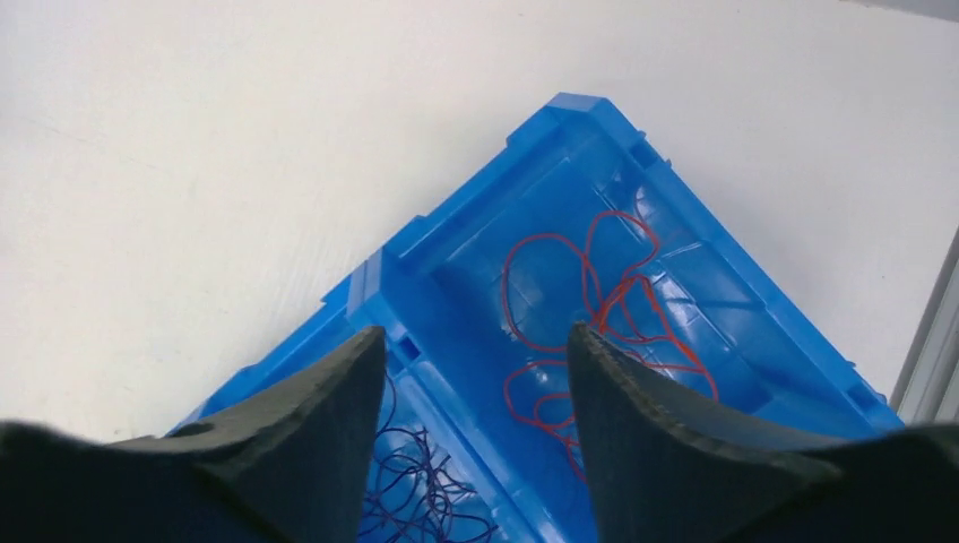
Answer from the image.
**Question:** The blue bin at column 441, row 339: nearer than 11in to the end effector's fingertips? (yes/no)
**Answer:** Yes.

